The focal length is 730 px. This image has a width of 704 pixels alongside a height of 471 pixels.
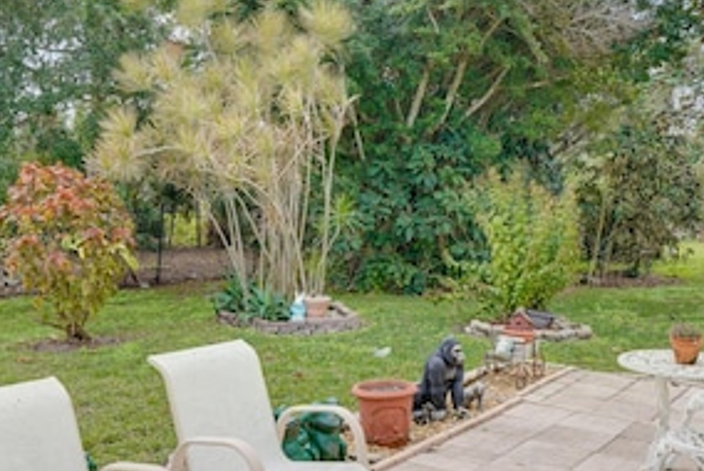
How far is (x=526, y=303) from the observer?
8.04 m

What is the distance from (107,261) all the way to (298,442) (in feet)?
14.0

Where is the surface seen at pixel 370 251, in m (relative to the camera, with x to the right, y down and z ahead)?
(0.30, 0.28, 12.09)

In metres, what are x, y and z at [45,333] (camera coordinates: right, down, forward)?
(-3.30, 1.06, 7.77)

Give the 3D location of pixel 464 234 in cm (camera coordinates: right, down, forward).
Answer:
(182, -1, 1190)

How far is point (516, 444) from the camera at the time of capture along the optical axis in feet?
14.7

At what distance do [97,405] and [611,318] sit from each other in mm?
6420

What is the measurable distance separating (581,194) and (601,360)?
6445 millimetres

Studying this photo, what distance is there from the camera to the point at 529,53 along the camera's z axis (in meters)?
11.5

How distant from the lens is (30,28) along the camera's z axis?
10821 mm

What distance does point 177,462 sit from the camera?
268cm

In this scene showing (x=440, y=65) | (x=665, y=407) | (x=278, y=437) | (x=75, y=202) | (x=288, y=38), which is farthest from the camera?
(x=440, y=65)

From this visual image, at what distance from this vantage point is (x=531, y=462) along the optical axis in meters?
4.19

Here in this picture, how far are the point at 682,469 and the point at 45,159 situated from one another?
394 inches

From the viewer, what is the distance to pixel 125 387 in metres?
5.66

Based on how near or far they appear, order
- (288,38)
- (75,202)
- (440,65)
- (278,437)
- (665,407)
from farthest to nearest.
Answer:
1. (440,65)
2. (288,38)
3. (75,202)
4. (665,407)
5. (278,437)

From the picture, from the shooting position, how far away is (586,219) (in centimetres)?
1283

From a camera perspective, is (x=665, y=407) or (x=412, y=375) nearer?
(x=665, y=407)

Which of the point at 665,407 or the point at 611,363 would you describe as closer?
the point at 665,407

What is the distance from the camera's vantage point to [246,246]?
446 inches

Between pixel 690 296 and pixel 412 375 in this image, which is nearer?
pixel 412 375

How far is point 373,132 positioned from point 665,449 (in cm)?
939

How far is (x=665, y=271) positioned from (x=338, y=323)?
28.6ft
